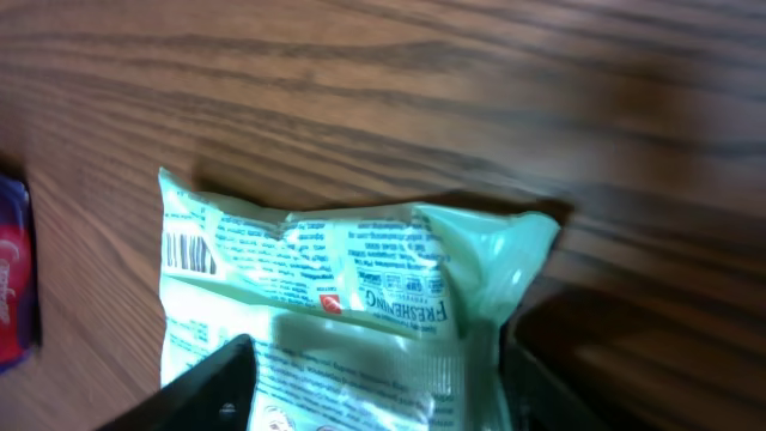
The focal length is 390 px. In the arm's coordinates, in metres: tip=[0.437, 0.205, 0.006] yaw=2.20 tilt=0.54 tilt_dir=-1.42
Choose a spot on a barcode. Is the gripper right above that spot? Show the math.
Barcode: pixel (187, 252)
Where the gripper would land: (378, 356)
Error right in the image ~ -0.075 m
Error up in the image ~ 0.014 m
Image right, in the arm's axes = (cos(yaw), sin(yaw)) = (cos(2.20), sin(2.20)) = (-0.589, 0.808)
Image up, in the arm's axes = (-sin(yaw), cos(yaw)) = (-0.808, -0.589)
Move = error right * image right + error up * image up = -0.075 * (-0.589, 0.808) + 0.014 * (-0.808, -0.589) = (0.033, -0.069) m
Goal = tip + move = (0.437, 0.205) + (0.033, -0.069) = (0.470, 0.136) m
Length of the move = sqrt(0.033**2 + (-0.069)**2) = 0.076 m
Lined up (within 0.02 m)? 0.076 >= 0.02, so no
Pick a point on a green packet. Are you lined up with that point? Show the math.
Green packet: pixel (371, 293)
Where the gripper would land: (378, 356)
Error right in the image ~ -0.002 m
Error up in the image ~ 0.015 m
Image right, in the arm's axes = (cos(yaw), sin(yaw)) = (cos(2.20), sin(2.20)) = (-0.589, 0.808)
Image up, in the arm's axes = (-sin(yaw), cos(yaw)) = (-0.808, -0.589)
Move = error right * image right + error up * image up = -0.002 * (-0.589, 0.808) + 0.015 * (-0.808, -0.589) = (-0.011, -0.010) m
Goal = tip + move = (0.437, 0.205) + (-0.011, -0.010) = (0.426, 0.195) m
Length of the move = sqrt((-0.011)**2 + (-0.010)**2) = 0.015 m
Lined up (within 0.02 m)? 0.015 < 0.02, so yes
